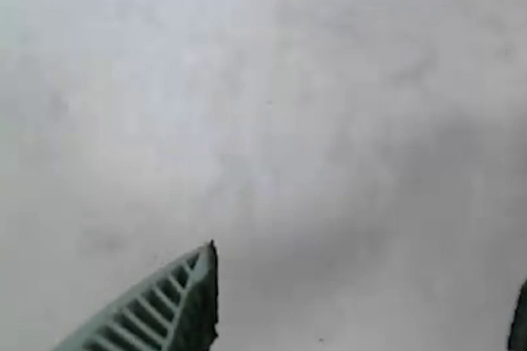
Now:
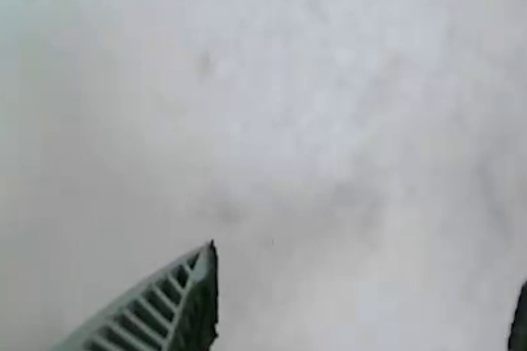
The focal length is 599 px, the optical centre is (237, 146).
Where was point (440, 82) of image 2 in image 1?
[282, 57]
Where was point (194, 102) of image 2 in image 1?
[57, 141]
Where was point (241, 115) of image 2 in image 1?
[103, 141]
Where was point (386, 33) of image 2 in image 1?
[222, 24]
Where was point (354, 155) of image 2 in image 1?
[218, 149]
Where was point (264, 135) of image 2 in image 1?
[130, 154]
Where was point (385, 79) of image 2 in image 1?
[230, 69]
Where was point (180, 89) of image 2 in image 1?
[40, 132]
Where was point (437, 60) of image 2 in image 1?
[275, 36]
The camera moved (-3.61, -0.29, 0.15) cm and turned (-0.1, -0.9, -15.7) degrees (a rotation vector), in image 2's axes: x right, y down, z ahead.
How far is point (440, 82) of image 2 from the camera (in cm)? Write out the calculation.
Match in image 1: (282, 57)
Lens distortion: small
With the camera's turn undone = (282, 57) rotated by (0.1, 0.9, 15.7) degrees = (314, 73)
Shift in x = 314 - 440 = -126 px
Pixels from centre = 314 - 237 = 77 px
Depth = (focal length * move right - pixels from centre * move ahead) / shift = (599 * (-3.61) - 77 * 0.15) / (-126) = (-2162.39 - 11.55) / (-126) = -2173.94 / (-126) = 17.3 cm
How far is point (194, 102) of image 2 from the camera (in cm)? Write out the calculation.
Match in image 1: (57, 141)
Lens distortion: small
With the camera's turn undone = (57, 141) rotated by (0.1, 0.9, 15.7) degrees = (75, 93)
Shift in x = 75 - 194 = -119 px
Pixels from centre = 75 - 237 = -162 px
Depth = (focal length * move right - pixels from centre * move ahead) / shift = (599 * (-3.61) - (-162) * 0.15) / (-119) = (-2162.39 - (-24.3)) / (-119) = -2138.09 / (-119) = 18.0 cm
